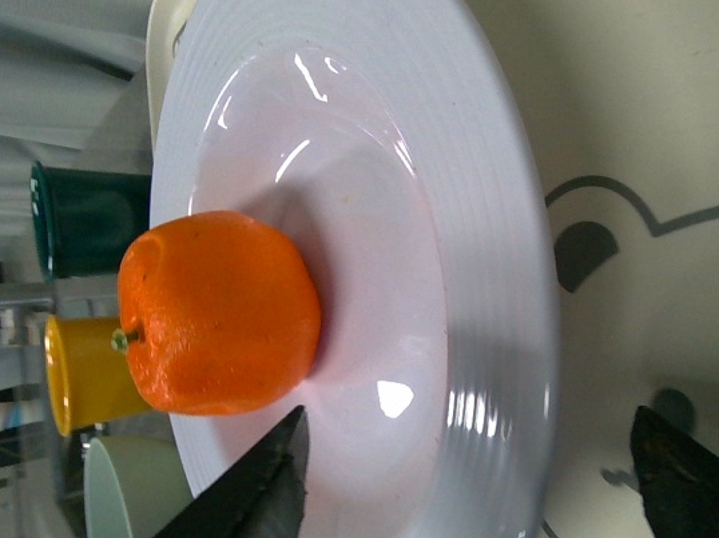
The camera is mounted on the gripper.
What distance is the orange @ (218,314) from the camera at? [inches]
6.3
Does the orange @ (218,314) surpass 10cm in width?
No
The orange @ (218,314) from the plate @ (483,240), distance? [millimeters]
95
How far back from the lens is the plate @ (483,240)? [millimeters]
101
